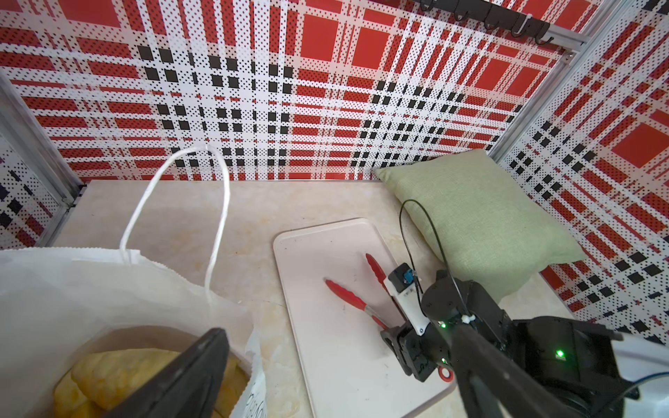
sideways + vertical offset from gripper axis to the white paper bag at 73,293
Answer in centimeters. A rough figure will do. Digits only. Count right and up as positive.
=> -24, -8
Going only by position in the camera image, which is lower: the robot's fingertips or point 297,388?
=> point 297,388
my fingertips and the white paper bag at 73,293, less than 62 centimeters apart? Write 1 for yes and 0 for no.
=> 1
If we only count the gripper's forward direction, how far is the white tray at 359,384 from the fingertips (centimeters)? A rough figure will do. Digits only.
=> 16
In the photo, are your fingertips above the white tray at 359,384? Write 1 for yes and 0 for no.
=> 1
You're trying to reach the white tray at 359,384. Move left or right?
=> right
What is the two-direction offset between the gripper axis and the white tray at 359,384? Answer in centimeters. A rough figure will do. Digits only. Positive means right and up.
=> 4, -34
